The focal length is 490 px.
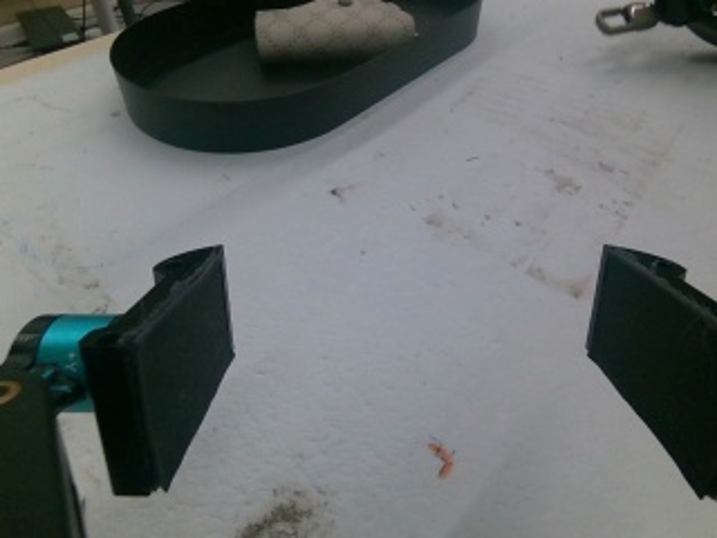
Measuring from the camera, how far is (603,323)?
10.3 cm

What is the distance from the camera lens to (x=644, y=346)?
3.49 inches

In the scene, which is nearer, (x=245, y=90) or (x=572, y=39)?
(x=245, y=90)

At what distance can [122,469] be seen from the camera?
0.240 ft

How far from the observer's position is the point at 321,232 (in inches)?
8.78

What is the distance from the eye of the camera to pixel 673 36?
1.308 feet

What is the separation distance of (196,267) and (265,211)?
0.142 m

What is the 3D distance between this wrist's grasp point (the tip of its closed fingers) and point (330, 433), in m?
0.067

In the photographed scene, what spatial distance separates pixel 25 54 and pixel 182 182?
2126 millimetres

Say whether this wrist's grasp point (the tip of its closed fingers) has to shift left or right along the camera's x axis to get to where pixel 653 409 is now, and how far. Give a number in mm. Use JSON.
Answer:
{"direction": "right", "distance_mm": 41}

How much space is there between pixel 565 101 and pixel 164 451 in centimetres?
32.3

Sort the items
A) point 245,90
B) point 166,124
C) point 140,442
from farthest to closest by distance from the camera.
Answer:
point 245,90
point 166,124
point 140,442

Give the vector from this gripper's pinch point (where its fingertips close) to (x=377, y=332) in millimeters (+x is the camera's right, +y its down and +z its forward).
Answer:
(-5, 18, 71)

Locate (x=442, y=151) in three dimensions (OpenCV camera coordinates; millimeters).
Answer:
(47, -66, 271)

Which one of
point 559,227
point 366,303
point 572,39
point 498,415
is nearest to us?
point 498,415

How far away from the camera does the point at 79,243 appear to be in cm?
21.6

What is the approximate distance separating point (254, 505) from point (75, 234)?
0.152 meters

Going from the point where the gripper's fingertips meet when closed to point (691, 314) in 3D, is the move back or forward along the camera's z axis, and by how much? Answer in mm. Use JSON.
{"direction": "back", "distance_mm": 36}

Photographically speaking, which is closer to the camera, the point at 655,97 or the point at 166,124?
the point at 166,124

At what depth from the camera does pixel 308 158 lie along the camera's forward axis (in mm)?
264

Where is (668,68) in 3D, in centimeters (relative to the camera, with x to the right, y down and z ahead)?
(23.1, -14.9, 35.4)

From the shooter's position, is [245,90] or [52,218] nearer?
[52,218]

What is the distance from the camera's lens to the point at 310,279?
203mm

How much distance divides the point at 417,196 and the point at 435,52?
0.150m

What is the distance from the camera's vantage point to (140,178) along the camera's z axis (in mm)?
251

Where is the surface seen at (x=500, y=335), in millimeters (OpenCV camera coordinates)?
(54, 25, 183)

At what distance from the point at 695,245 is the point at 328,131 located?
0.196 m
